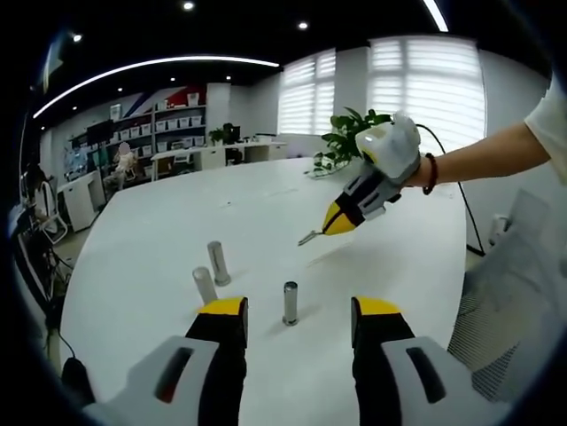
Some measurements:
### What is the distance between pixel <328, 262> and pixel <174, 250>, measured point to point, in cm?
Pixel <174, 250> lies at a distance from pixel <328, 262> of about 29.1 cm.

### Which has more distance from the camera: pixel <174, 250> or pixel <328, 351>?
Between pixel <328, 351> and pixel <174, 250>, the one lying at greater depth is pixel <174, 250>.

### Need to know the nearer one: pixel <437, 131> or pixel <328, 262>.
For pixel <437, 131> versus pixel <328, 262>, closer to the camera is pixel <328, 262>.

